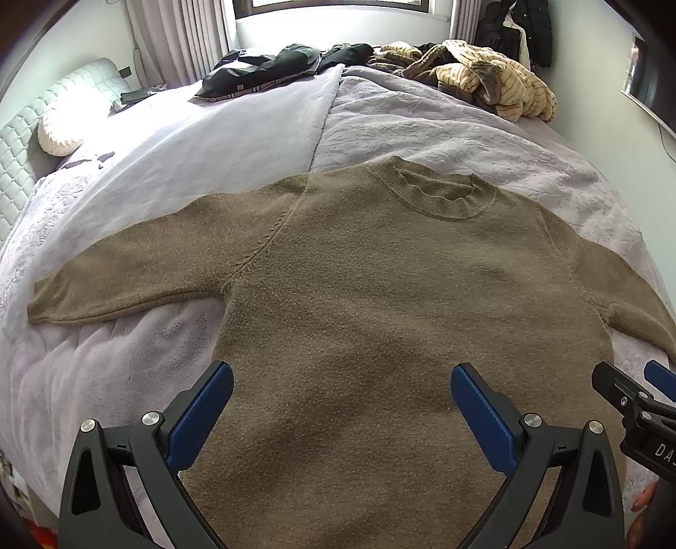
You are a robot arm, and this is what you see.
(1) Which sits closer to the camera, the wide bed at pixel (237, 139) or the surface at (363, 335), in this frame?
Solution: surface at (363, 335)
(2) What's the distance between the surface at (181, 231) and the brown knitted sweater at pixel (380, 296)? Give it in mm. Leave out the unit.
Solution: 221
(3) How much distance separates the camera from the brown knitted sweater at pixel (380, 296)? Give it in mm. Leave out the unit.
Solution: 211
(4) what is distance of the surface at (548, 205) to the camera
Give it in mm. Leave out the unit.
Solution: 286
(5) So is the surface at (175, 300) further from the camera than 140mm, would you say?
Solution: yes
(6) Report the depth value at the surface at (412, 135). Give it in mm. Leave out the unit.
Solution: 352
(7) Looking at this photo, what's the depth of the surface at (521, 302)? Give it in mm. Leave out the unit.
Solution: 204
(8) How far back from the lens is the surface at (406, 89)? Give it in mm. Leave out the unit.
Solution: 494
